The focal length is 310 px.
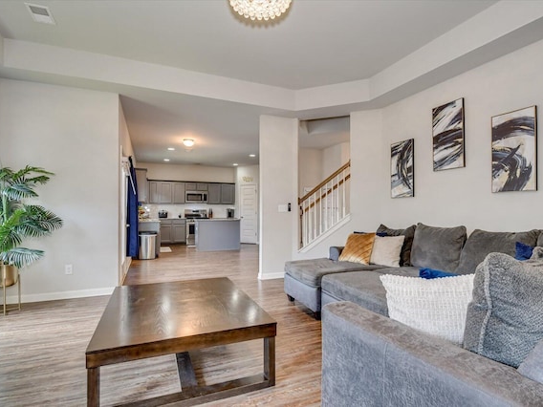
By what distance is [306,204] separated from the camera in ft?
18.3

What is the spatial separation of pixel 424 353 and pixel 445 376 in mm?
97

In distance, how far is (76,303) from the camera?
3769mm

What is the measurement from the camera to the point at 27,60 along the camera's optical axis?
3505 mm

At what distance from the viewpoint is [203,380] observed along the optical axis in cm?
206

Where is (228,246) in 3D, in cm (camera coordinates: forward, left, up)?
(860, 115, -116)

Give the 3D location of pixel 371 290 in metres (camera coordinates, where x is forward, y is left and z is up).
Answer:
(2.42, -0.78, -0.68)

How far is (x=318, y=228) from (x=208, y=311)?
12.7 ft

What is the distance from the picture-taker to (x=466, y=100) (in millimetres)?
3321

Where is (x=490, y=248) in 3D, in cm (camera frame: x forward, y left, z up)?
(255, -184, -38)

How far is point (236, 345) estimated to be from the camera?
2.58m

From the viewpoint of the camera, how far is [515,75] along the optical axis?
2.84 metres

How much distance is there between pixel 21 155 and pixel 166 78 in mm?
1928

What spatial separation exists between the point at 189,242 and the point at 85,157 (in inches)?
250

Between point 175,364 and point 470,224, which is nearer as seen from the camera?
point 175,364

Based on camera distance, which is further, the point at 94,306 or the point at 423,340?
the point at 94,306

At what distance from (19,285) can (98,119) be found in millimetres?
2129

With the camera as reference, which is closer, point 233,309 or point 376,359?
point 376,359

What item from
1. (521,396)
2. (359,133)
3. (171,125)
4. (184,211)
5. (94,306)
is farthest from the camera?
(184,211)

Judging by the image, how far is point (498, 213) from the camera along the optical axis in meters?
2.98

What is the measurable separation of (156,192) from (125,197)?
459 centimetres

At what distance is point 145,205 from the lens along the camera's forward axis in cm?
1035

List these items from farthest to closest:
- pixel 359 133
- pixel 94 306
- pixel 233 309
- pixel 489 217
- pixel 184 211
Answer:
pixel 184 211, pixel 359 133, pixel 94 306, pixel 489 217, pixel 233 309
